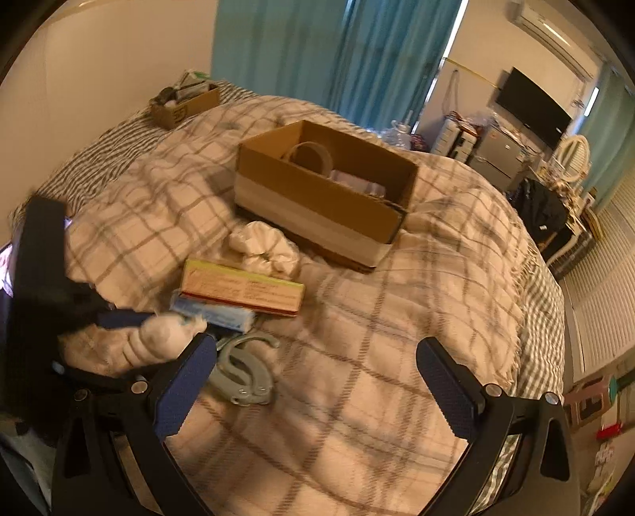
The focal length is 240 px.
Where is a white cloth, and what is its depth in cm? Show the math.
Location: (268, 253)
Opposite edges: (228, 240), (299, 256)
Size in the image = √((299 − 228)² + (256 − 240)²) = 73 px
Real size ≈ 8.9 cm
Depth = focal length × real size / size in the image = 240 × 8.9 / 73 = 29.3 cm
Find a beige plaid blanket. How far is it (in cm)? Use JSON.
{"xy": [353, 434], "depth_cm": 12.8}
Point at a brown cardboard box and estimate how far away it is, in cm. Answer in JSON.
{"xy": [353, 228], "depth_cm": 27.6}
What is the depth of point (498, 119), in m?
1.393
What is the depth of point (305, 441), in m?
0.119
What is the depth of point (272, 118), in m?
0.433
